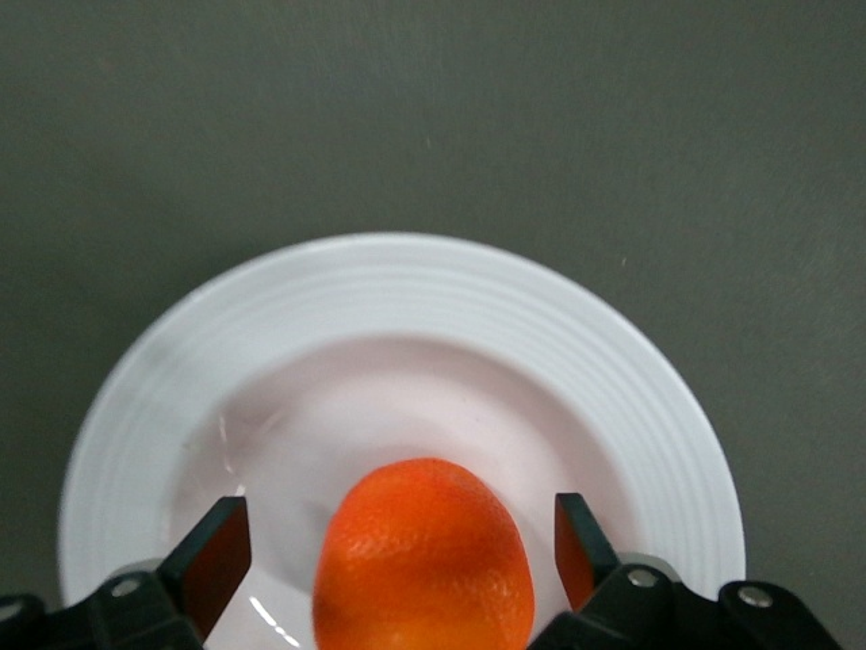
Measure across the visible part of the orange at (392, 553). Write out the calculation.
Physical span ≈ 5.7 cm
Edges: (321, 553), (524, 553)
Apparent span = 524 - 321 = 203 px
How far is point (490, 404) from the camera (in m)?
0.179
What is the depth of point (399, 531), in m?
0.137
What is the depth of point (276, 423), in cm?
17.8
